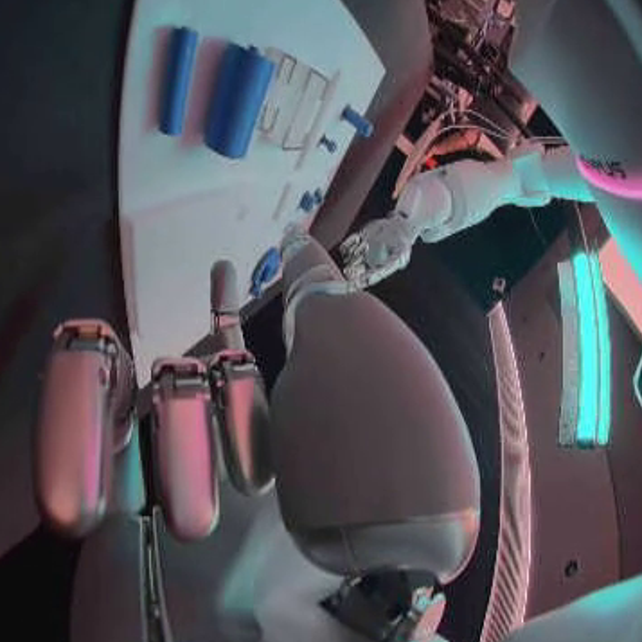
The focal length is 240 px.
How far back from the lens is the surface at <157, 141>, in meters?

0.112 m.

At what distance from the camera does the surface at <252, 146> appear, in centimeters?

19.3 cm.

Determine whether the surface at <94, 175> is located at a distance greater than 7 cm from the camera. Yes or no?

Yes.

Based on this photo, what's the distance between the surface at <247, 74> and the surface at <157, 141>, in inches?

2.6 in.

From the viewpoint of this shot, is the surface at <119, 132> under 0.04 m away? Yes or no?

No.

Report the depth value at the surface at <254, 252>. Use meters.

0.338 m.

